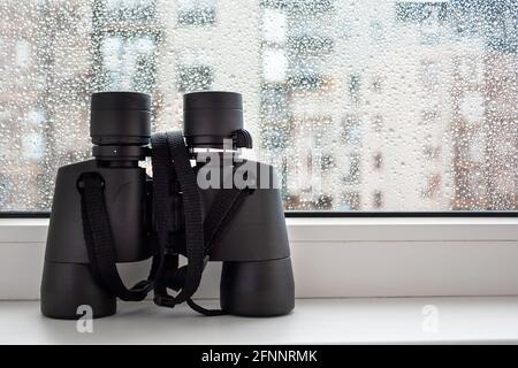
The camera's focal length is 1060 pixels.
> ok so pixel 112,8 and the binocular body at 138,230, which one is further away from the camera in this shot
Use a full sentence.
Ranking pixel 112,8 and the binocular body at 138,230 by depth, the farther comes out as pixel 112,8.
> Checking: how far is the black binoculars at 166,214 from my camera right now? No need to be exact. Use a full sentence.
Judging by eye, the black binoculars at 166,214 are 71 cm from the camera.
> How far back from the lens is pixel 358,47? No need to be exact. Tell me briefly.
The depth of pixel 358,47 is 86 cm.
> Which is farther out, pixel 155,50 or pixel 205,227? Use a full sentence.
Depth comparison of pixel 155,50 and pixel 205,227: the farther is pixel 155,50.
